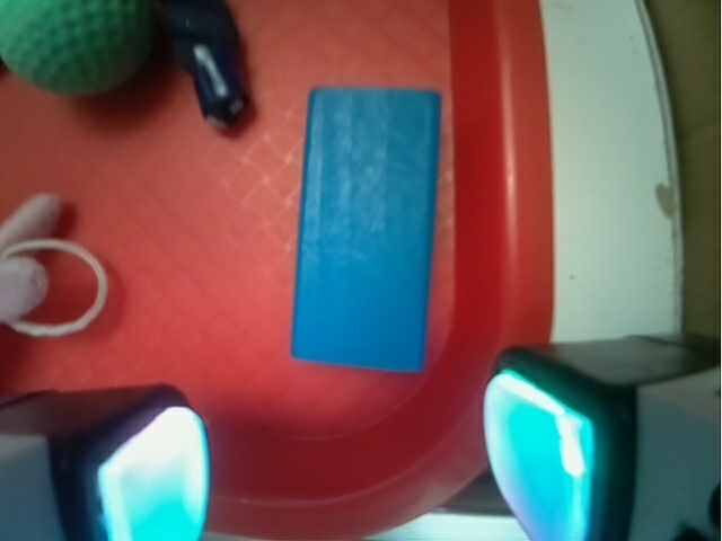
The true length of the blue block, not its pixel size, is 0.063 m.
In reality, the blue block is 0.030 m wide.
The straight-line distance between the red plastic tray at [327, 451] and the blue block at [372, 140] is 0.079 m.
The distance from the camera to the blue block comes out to 0.084 m.
